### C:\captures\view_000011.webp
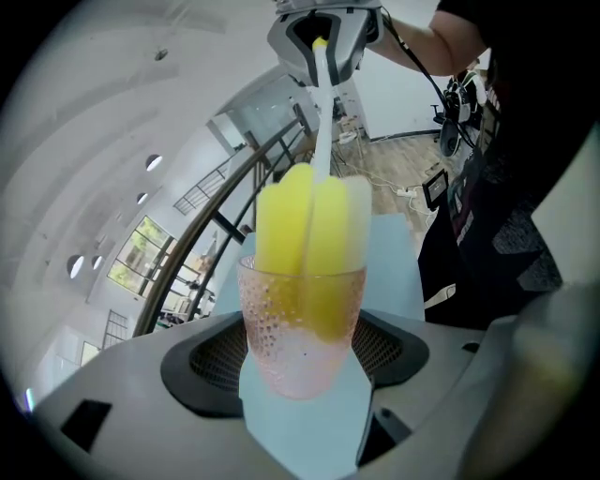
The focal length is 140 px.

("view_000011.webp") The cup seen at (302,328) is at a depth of 0.06 m.
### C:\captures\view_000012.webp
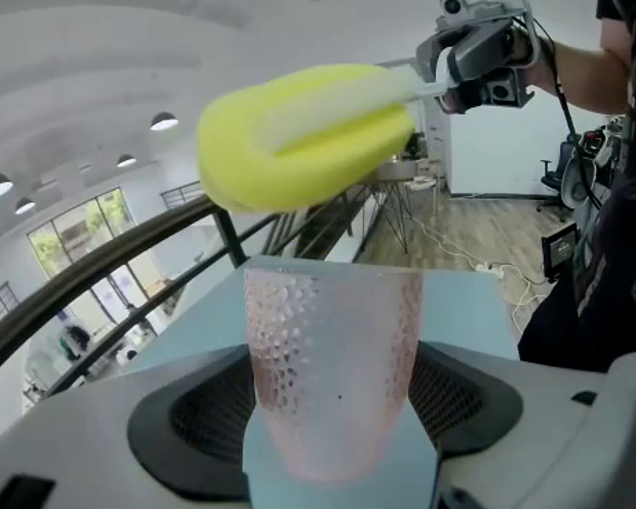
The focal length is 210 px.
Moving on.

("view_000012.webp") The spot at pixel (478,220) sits 2.22 m from the camera.
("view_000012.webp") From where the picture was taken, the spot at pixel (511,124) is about 1.99 m away.
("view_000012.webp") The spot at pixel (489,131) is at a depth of 2.22 m.
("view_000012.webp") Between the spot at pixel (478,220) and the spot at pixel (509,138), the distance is 1.49 m.
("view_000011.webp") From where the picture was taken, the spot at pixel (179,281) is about 5.94 m away.
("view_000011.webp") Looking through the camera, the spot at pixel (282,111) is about 3.71 m away.
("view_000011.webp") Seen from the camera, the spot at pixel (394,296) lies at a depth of 0.33 m.
